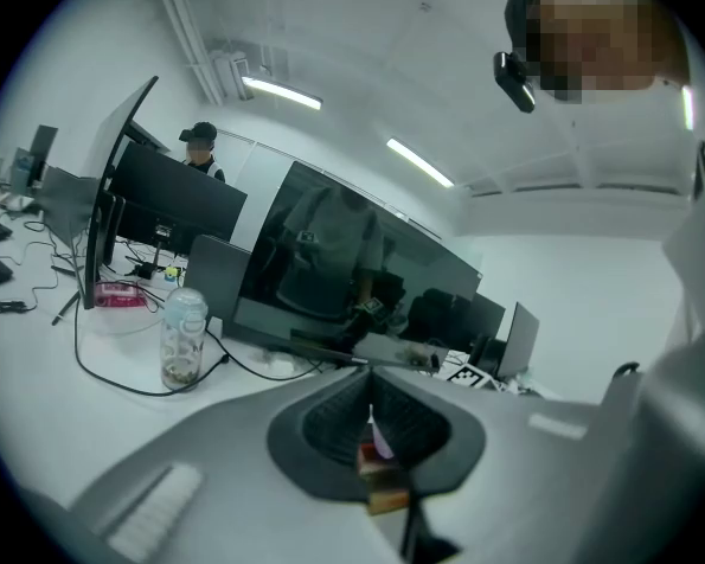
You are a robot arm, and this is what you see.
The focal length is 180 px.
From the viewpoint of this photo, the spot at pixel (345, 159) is 2665 mm away.
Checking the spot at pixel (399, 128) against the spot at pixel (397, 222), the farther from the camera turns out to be the spot at pixel (399, 128).
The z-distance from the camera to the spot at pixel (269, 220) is 314 mm.
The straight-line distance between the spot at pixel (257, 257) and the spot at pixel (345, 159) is 3098 mm.
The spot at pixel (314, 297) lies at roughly 366 mm from the camera.
